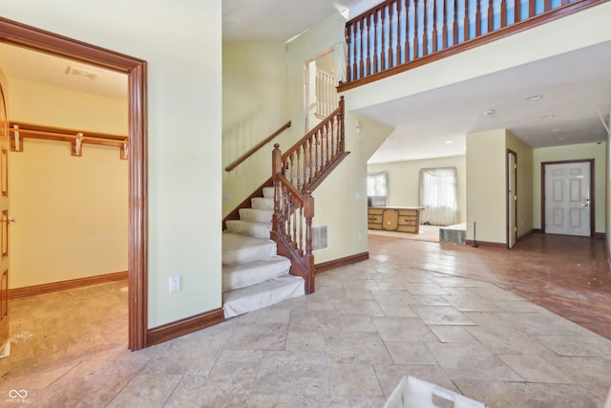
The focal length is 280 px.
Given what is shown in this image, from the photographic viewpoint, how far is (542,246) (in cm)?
581

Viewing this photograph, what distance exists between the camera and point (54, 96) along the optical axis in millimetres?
3180

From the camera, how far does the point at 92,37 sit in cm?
178

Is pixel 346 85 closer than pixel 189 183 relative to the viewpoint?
No

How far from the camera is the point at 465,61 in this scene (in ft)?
9.84

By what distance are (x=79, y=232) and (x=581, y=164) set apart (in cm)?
1039

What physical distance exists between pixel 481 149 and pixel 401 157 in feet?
12.3

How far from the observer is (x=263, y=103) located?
4.98 m

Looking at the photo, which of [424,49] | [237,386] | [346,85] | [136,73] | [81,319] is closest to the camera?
[237,386]

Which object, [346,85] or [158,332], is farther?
[346,85]

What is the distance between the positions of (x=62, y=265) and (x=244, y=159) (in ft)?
8.83

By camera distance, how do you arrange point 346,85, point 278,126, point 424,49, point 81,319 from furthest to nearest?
point 278,126 → point 346,85 → point 424,49 → point 81,319

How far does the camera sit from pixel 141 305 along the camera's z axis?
197 centimetres

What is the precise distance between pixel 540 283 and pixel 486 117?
2.68 m

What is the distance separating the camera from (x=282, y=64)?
17.6ft

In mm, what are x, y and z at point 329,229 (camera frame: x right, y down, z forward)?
(362, 383, 4098)

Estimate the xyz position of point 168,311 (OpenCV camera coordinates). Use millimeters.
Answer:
(-1049, 819, 2113)

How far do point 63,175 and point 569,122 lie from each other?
25.4 ft

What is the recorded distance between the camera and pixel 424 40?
3.34 metres

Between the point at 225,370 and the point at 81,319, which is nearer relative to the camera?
the point at 225,370

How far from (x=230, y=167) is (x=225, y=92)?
4.02ft

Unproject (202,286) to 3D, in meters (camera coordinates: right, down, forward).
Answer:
(-0.85, 0.68, 2.29)

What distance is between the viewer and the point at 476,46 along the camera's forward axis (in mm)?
2912
